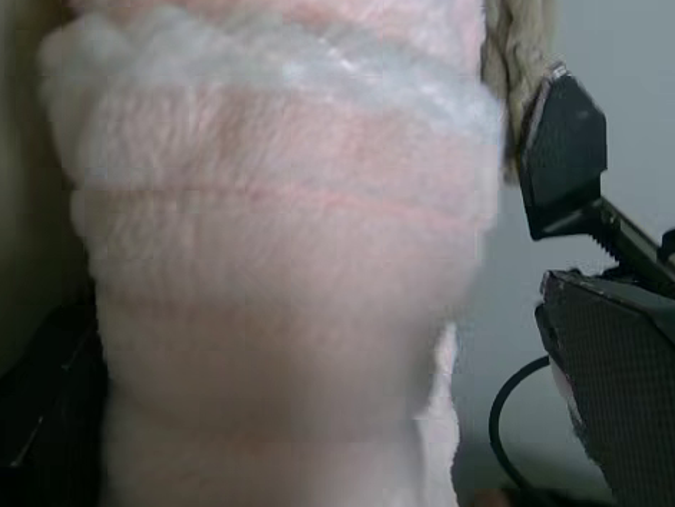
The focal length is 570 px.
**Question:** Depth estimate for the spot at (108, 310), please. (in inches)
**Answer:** 2.6 inches

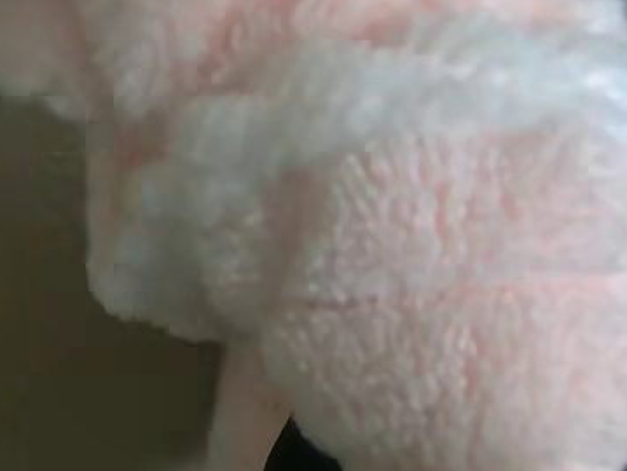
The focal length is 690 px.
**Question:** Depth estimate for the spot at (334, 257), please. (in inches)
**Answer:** 2.2 inches

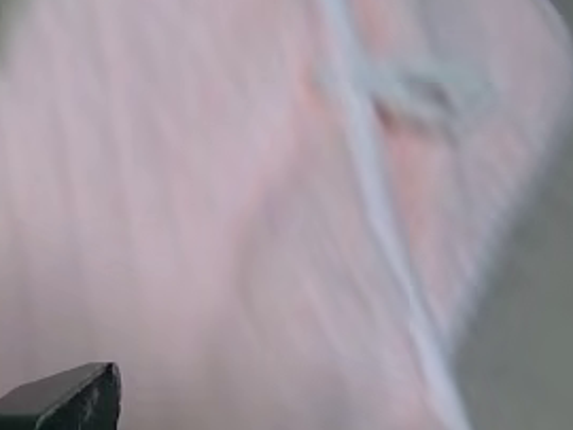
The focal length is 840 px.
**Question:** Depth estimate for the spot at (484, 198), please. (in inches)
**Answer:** 10.2 inches

